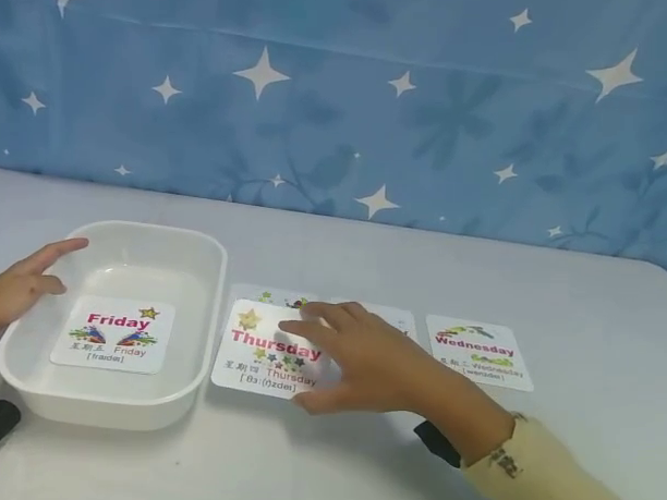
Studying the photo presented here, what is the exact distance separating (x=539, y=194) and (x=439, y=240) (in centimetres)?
14.0

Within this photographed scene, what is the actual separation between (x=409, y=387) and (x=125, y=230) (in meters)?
0.352

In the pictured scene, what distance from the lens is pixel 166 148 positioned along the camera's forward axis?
656 millimetres

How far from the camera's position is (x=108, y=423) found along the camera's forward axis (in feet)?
1.264

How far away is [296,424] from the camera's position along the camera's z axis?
0.438 meters

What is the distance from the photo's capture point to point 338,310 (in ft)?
1.460

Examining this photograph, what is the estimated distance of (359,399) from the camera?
0.378 m

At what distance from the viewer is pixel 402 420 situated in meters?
0.467

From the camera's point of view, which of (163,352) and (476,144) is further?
(476,144)

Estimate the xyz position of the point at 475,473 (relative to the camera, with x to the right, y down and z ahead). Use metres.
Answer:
(0.096, 0.170, 0.362)

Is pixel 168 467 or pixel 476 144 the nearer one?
pixel 168 467

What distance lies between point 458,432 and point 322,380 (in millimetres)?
122

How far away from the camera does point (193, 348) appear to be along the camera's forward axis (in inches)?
18.58

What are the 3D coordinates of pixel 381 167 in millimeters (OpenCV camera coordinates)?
(60, -120, 700)

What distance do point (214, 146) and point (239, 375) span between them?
36.4cm

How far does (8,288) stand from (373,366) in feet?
0.973

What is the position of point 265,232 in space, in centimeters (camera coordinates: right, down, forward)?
(-8.8, -2.5, 65.6)

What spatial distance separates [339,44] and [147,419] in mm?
464

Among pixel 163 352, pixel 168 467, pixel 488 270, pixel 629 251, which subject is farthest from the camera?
pixel 629 251

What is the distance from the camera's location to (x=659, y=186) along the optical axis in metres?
0.742

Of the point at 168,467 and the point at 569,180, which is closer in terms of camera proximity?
the point at 168,467

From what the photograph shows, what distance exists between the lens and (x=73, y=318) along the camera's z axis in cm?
46.9

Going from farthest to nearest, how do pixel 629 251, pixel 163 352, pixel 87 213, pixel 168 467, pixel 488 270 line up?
1. pixel 629 251
2. pixel 488 270
3. pixel 87 213
4. pixel 163 352
5. pixel 168 467
